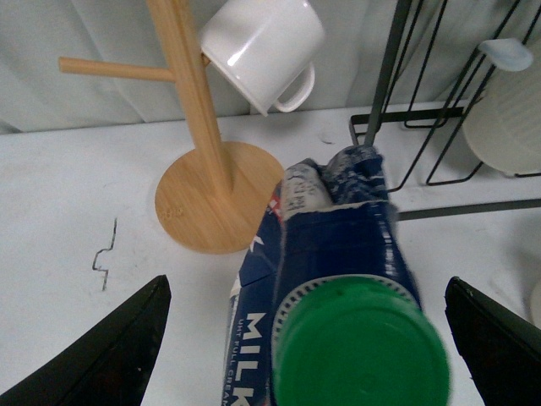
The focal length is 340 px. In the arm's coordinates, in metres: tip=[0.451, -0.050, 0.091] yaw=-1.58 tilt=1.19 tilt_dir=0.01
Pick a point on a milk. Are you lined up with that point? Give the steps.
Milk: pixel (337, 287)
Spot straight below the gripper: (299, 279)
Gap right in the picture ~ 0.003 m
Gap up in the picture ~ -0.022 m
Picture right, in the arm's axes = (cos(yaw), sin(yaw)) = (cos(-1.58), sin(-1.58)) = (-0.009, -1.000)
Picture up, in the arm's axes = (-sin(yaw), cos(yaw)) = (1.000, -0.009)
Move = gap right * picture right + gap up * picture up = 0.003 * (-0.009, -1.000) + (-0.022) * (1.000, -0.009) = (-0.022, -0.003) m
Goal = tip + move = (0.451, -0.050) + (-0.022, -0.003) = (0.429, -0.053) m
Length of the move = sqrt((-0.022)**2 + (-0.003)**2) = 0.022 m
Lined up (within 0.02 m)? 0.022 >= 0.02, so no
